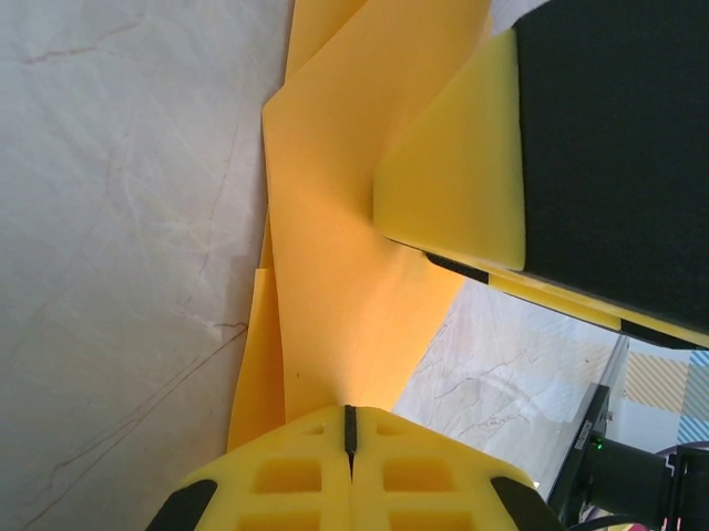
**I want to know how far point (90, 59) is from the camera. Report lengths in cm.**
Depth: 6.0 centimetres.

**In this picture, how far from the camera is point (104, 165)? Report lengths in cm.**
6.3 centimetres or so.

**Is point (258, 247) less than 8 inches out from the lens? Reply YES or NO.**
YES.

